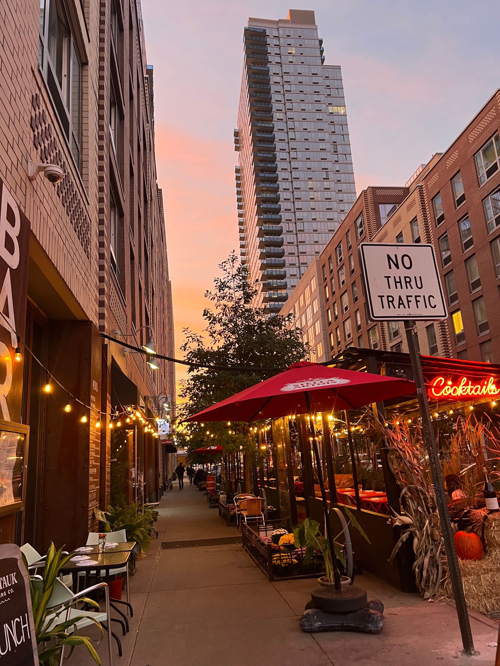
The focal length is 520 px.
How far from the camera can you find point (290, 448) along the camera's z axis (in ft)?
43.0

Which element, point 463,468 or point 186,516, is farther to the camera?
point 186,516

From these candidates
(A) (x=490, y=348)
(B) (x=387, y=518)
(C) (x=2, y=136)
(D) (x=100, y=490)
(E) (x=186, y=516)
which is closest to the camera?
(C) (x=2, y=136)

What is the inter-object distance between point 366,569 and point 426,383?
326cm

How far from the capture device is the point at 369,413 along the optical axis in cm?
784

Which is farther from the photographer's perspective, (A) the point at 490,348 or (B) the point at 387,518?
(A) the point at 490,348

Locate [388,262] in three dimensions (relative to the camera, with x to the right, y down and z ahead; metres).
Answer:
(1.24, -0.63, 4.64)

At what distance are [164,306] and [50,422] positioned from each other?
41249 millimetres

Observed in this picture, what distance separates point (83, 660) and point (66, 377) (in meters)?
4.04

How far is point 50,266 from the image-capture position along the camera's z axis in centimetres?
605

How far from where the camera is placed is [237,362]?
18.9 metres

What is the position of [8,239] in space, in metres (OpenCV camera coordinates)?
(-1.96, -0.76, 4.21)

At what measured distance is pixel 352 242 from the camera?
47750 millimetres

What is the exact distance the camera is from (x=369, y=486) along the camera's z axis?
575 inches

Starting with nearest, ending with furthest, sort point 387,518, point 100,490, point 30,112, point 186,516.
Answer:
point 30,112 < point 387,518 < point 100,490 < point 186,516

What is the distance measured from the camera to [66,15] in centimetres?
830

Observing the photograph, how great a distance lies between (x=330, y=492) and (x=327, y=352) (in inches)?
1914

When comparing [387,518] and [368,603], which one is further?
[387,518]

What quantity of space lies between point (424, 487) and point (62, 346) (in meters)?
5.79

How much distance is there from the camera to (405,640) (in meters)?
5.13

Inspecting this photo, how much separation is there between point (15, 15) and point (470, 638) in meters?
6.83

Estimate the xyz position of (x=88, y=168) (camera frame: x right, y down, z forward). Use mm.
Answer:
(-2810, -2869, 9031)

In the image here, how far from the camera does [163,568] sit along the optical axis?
9773 millimetres
